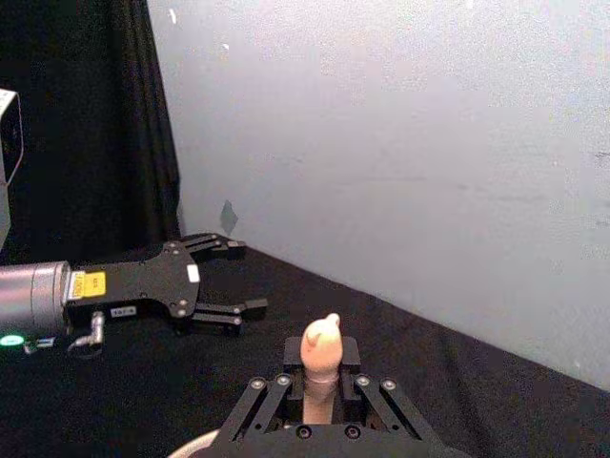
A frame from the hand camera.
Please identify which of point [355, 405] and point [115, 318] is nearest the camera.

Point [355, 405]

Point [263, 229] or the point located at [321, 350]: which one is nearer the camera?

The point located at [321, 350]

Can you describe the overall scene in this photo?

A black gripper in the foreground is at a pale, pinkish-tan object with a rounded top, above a surface covered in black cloth. Another robot arm with a black two-fingered gripper reaches in from the left. A plain grey wall stands on the right, and dark fabric hangs at the back left.

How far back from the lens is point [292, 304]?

531 millimeters

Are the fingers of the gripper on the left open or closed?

The fingers of the left gripper are open.

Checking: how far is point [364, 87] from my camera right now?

479 millimeters

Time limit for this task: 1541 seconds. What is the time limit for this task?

The time limit is 1541 seconds.

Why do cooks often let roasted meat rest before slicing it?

Resting helps the meat hold on to more of its juices when it is cut.

